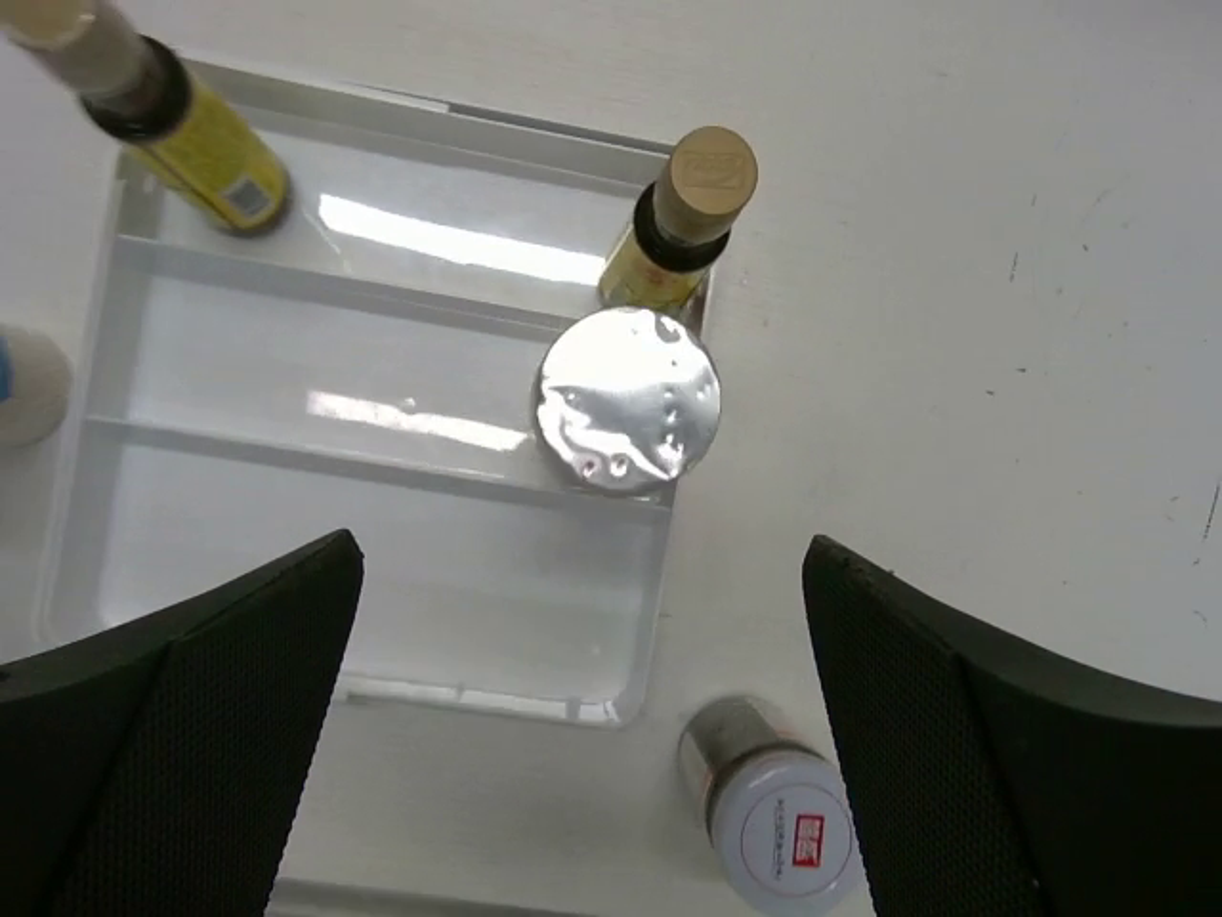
* **estimated width of the whitish silver-lidded cylinder near 631,386:** 0.055 m
* **camera proximity the tan cap near 707,182 vs the white tray:** The tan cap
* **the tan cap near 707,182 width across:** 0.026 m
